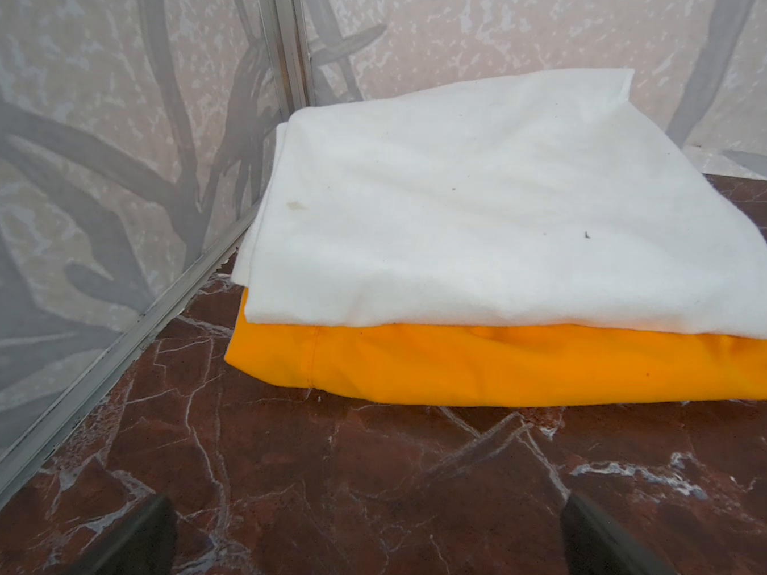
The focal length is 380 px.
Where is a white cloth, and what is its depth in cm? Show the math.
Pixel: (501, 200)
Opposite edges: (266, 191), (731, 204)
Apparent size = √((731 - 266)² + (204 - 191)²) = 465 px
Physical size ≈ 24.1 cm
Depth = focal length × physical size / apparent size = 380 × 24.1 / 465 = 19.7 cm
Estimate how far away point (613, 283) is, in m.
0.175
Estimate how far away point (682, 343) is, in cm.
18.0
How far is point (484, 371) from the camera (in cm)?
18.0
